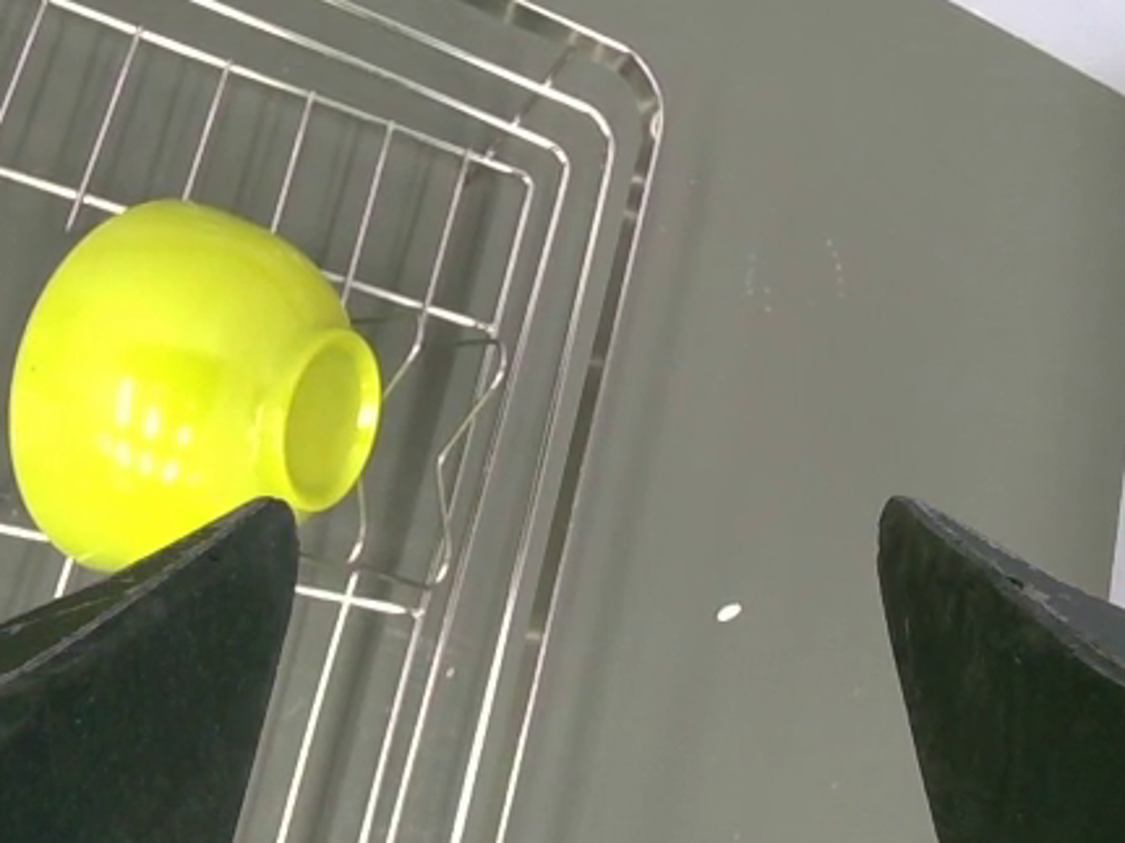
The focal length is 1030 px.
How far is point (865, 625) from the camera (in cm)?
47.6
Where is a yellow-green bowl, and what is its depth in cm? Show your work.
Pixel: (197, 377)
Endpoints: (8, 421), (347, 324)
Apparent size = sqrt((347 - 8)^2 + (421 - 324)^2) = 353 px
Real size ≈ 8.8 cm
Distance = focal length * real size / apparent size = 1030 * 8.8 / 353 = 25.7 cm
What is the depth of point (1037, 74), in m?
0.555
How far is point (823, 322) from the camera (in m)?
0.481
